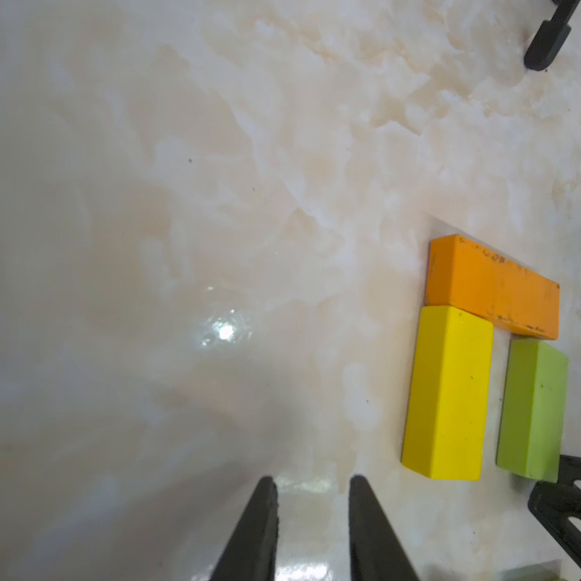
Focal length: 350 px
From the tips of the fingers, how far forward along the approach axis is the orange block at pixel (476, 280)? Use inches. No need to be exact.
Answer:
3 in
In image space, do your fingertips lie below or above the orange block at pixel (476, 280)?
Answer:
Below
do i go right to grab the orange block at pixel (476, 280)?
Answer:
Yes
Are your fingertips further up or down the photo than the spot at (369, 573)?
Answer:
Up
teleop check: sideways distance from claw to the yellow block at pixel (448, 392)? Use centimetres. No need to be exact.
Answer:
5 cm right
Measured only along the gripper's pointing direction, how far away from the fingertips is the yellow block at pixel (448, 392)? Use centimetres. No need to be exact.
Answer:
4 cm
